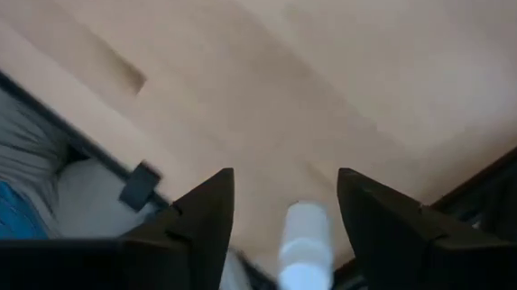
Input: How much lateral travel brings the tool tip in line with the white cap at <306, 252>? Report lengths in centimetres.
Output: 2.7 cm right, more or less.
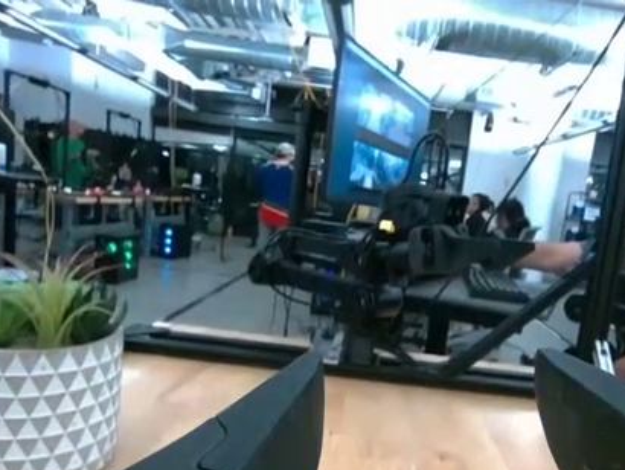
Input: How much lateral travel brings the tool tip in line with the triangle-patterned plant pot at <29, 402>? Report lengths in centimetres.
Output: 28.5 cm left, more or less.
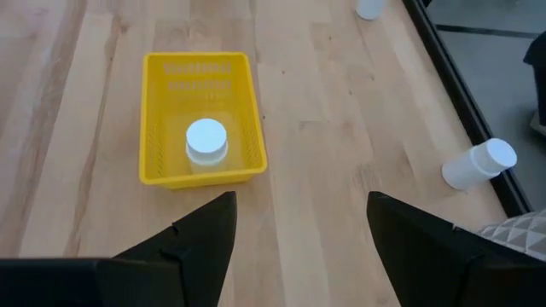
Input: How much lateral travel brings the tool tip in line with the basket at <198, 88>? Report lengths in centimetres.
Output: 10.3 cm left, more or less.
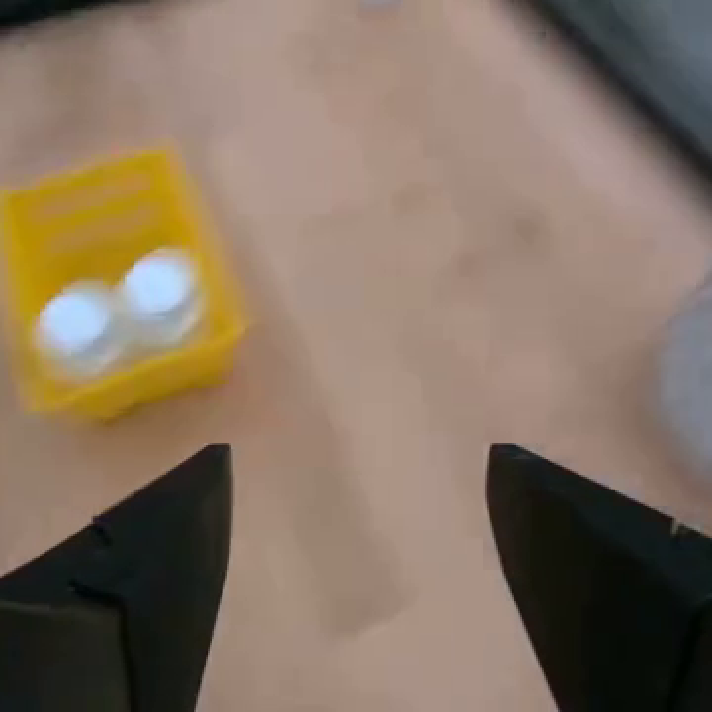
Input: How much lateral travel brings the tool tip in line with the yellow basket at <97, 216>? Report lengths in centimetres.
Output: 13.8 cm left, more or less.
